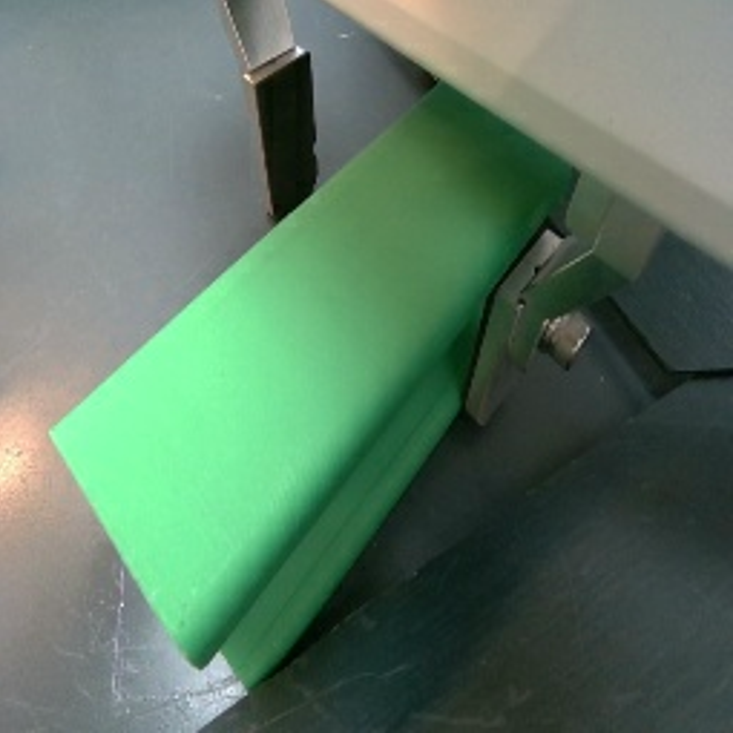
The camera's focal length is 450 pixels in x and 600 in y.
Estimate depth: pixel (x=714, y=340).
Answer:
12.9 centimetres
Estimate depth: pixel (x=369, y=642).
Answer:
9.6 centimetres
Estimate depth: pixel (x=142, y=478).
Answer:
6.6 centimetres
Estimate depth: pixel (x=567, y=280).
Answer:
9.7 centimetres
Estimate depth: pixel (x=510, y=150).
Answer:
10.5 centimetres
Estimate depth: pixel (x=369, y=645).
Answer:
9.5 centimetres
